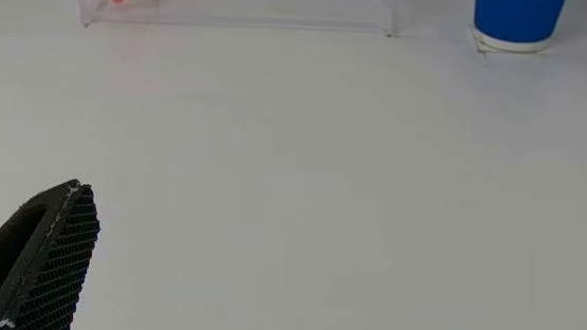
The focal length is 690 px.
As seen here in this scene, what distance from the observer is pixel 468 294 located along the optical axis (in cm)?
30.1

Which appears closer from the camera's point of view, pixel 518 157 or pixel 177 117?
pixel 518 157

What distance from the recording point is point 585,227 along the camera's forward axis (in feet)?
1.124

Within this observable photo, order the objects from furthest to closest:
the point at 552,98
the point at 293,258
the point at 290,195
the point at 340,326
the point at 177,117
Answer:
the point at 552,98 > the point at 177,117 > the point at 290,195 > the point at 293,258 > the point at 340,326

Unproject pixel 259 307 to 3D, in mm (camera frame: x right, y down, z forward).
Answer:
(-14, 61, 292)

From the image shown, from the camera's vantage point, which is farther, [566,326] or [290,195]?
[290,195]

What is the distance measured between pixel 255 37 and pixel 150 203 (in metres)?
0.209

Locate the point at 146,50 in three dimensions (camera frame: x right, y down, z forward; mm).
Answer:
(-104, -80, 499)

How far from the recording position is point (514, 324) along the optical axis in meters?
0.287

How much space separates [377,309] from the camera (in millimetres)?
292

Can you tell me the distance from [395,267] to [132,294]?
118 millimetres

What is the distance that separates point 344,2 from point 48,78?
239 millimetres

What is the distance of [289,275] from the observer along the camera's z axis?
30.9 cm

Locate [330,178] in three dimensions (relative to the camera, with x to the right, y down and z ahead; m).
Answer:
(0.020, 0.008, 0.372)

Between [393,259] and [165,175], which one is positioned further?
[165,175]

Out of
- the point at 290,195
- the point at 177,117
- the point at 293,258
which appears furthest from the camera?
the point at 177,117

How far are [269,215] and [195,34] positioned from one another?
223mm

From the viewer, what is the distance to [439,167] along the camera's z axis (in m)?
0.385

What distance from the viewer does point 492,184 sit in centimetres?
37.2

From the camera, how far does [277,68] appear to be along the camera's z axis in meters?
0.478

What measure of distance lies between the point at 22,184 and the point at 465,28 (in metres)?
0.353

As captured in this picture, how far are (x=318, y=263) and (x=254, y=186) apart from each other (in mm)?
68

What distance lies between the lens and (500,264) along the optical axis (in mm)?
318
